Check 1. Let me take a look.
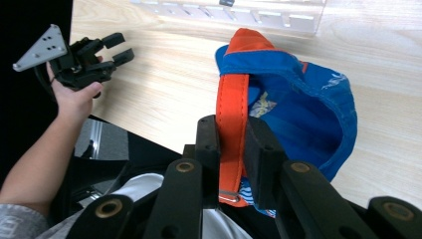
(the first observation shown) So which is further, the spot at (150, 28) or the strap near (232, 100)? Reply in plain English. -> From the camera's viewpoint, the farther of the spot at (150, 28) and the strap near (232, 100) is the spot at (150, 28).
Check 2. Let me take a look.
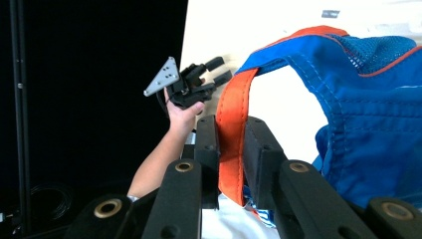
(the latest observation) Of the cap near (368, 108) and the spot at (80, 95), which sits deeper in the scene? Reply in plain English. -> Between the cap near (368, 108) and the spot at (80, 95), the greater distance from the camera belongs to the spot at (80, 95).
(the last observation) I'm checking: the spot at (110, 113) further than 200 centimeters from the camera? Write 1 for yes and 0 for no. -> 0
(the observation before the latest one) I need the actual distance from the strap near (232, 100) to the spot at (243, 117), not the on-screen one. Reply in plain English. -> The direct distance between the strap near (232, 100) and the spot at (243, 117) works out to 1.1 centimeters.
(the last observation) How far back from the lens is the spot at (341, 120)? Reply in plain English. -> The estimated depth of the spot at (341, 120) from the camera is 9.1 centimeters.
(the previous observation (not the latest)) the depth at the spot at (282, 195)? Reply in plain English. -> The spot at (282, 195) lies at roughly 7.4 centimeters from the camera.
